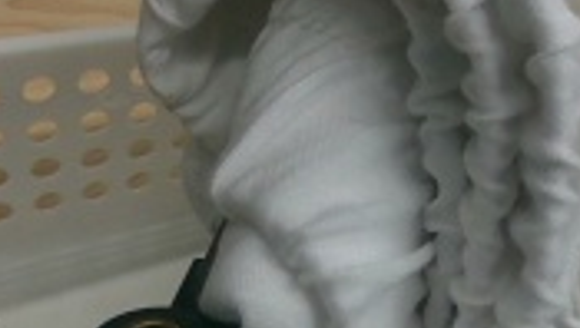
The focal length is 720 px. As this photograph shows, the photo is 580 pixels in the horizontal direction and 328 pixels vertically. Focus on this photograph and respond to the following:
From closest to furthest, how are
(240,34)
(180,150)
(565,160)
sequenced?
(565,160) → (240,34) → (180,150)

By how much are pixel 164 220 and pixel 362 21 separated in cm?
19.5

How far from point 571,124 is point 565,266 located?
1.4cm

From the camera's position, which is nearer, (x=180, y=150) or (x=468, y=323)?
(x=468, y=323)

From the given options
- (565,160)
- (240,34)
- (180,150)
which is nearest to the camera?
(565,160)

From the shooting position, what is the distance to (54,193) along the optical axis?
237mm

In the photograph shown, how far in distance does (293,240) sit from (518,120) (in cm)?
2.6

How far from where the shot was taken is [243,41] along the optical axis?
0.095 metres

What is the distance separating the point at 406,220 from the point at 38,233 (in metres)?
0.192

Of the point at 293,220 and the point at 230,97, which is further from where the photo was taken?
the point at 230,97

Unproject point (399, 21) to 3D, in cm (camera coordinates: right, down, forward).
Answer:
(1.2, -1.5, 7.7)

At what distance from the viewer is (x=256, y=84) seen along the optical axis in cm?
8.1

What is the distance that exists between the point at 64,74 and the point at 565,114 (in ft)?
0.562

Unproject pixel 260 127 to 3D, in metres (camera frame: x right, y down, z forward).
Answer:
(-0.003, -0.004, 0.079)

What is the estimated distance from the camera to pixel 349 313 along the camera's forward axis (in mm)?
73

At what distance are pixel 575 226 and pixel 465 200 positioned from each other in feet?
0.036

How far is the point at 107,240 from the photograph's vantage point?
0.255 metres

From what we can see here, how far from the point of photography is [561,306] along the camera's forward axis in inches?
2.62

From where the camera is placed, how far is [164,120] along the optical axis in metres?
0.237

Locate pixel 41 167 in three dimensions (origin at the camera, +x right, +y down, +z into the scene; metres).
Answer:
(-0.075, 0.001, 0.227)

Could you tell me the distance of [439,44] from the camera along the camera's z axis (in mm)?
70

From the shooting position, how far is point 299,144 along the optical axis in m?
0.077

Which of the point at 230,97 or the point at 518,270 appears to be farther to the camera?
the point at 230,97
